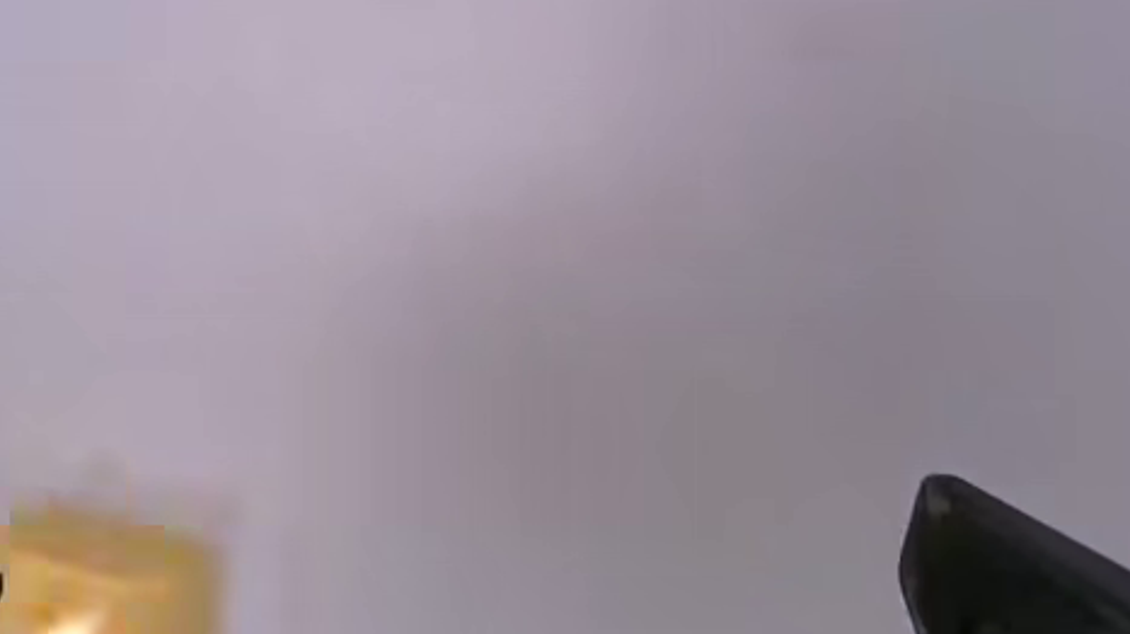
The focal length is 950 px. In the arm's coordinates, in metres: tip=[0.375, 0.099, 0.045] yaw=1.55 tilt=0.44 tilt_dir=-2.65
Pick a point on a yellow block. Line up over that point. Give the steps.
Yellow block: at (105, 630)
Spot straight below the gripper: (549, 345)
Error right in the picture: about -0.094 m
Error up in the picture: about -0.065 m
Picture right, in the arm's axes = (cos(yaw), sin(yaw)) = (cos(1.55), sin(1.55)) = (0.021, 1.000)
Picture up, in the arm's axes = (-sin(yaw), cos(yaw)) = (-1.000, 0.021)
Move = error right * picture right + error up * picture up = -0.094 * (0.021, 1.000) + (-0.065) * (-1.000, 0.021) = (0.063, -0.095) m
Goal = tip + move = (0.375, 0.099) + (0.063, -0.095) = (0.438, 0.004) m
Distance to move = sqrt(0.063^2 + (-0.095)^2) = 0.114 m
Lined up before the move (within 0.02 m)? 0.114 >= 0.02, so no
